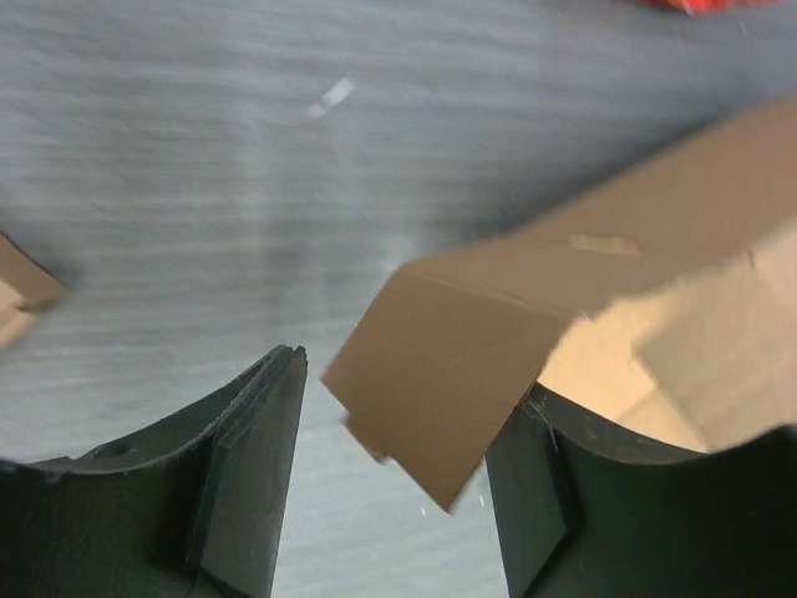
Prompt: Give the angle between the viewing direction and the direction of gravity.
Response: 22 deg

